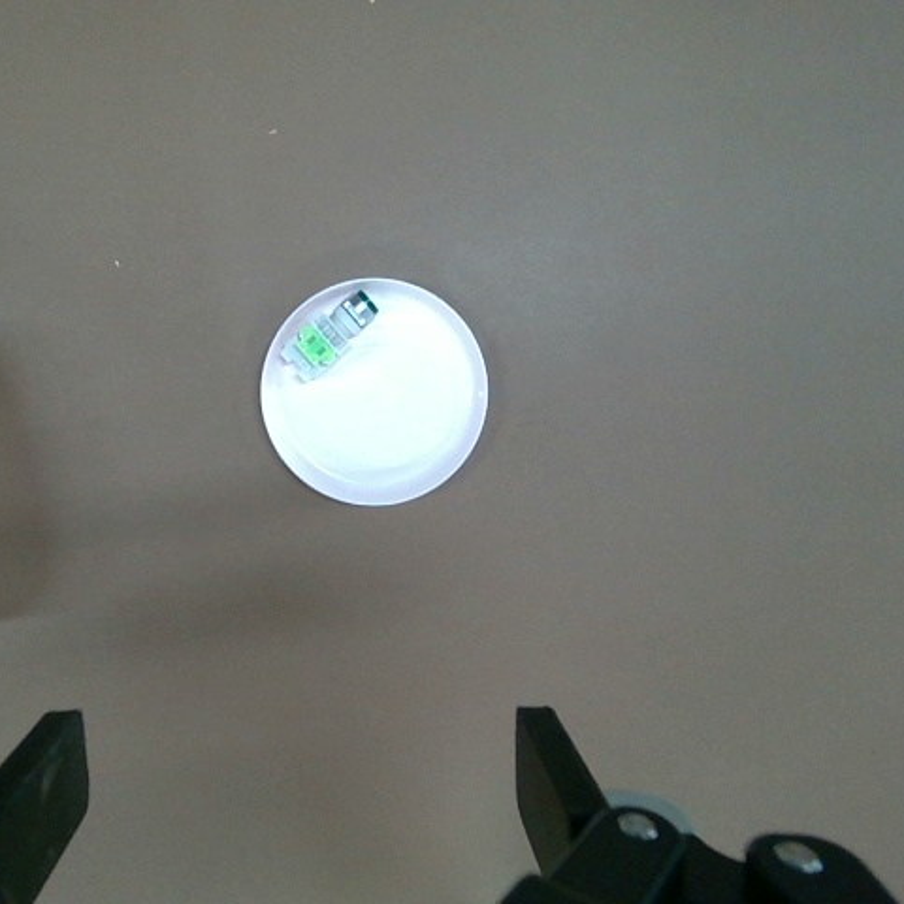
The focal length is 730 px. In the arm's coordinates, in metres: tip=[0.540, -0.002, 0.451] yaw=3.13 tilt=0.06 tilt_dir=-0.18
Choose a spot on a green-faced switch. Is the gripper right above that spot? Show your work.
Green-faced switch: pixel (317, 339)
Spot straight below the gripper: (364, 469)
Gap right in the picture: about -0.034 m
Gap up in the picture: about 0.107 m
Picture right, in the arm's axes = (cos(yaw), sin(yaw)) = (cos(3.13), sin(3.13)) = (-1.000, 0.012)
Picture up, in the arm's axes = (-sin(yaw), cos(yaw)) = (-0.012, -1.000)
Move = gap right * picture right + gap up * picture up = -0.034 * (-1.000, 0.012) + 0.107 * (-0.012, -1.000) = (0.033, -0.107) m
Goal = tip + move = (0.540, -0.002) + (0.033, -0.107) = (0.573, -0.109) m
Length of the move = sqrt(0.033^2 + (-0.107)^2) = 0.112 m
Lined up (within 0.02 m)? 0.112 >= 0.02, so no
